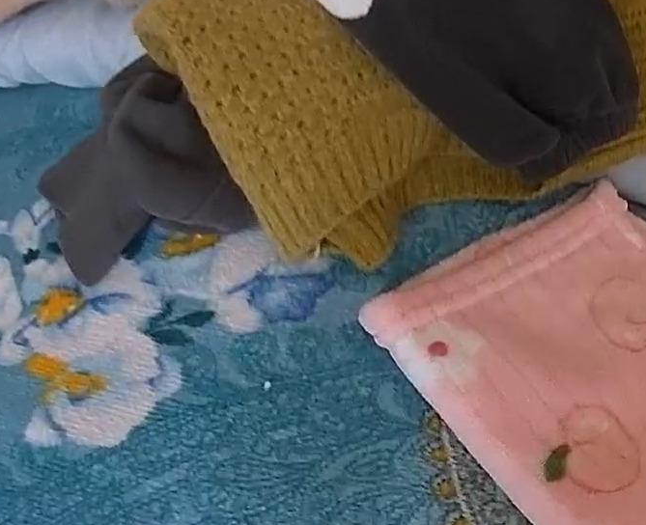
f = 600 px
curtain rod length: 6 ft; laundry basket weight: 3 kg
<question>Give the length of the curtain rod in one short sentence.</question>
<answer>The curtain rod is 6 ft long.</answer>
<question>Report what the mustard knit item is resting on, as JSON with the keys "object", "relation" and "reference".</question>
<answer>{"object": "mustard knit item", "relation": "on", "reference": "teal floral blanket"}</answer>
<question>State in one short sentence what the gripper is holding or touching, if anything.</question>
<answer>No gripper is clearly visible in the photo, and nothing can be seen being held.</answer>
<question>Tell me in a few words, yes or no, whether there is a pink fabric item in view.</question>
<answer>Yes, there is one.</answer>
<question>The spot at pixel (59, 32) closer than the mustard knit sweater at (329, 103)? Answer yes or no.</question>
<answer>no</answer>
